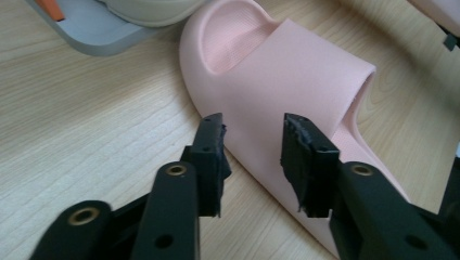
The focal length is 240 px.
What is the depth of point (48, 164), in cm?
13.6
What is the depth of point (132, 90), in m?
0.171
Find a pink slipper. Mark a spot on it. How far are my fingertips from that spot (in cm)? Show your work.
Where the fingertips would meet: pixel (251, 143), depth ≈ 11.2 cm
Pink slipper: pixel (264, 72), depth ≈ 15.1 cm
Forward = object depth − fingertip depth = 15.1 − 11.2 = 3.9 cm
Right of the fingertips ≈ 1.2 cm
Down from the fingertips ≈ -4.4 cm
Total distance = √(forward² + right² + down²) = √(3.9² + 1.2² + (-4.4)²) = 6.0 cm
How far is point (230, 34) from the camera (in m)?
0.189
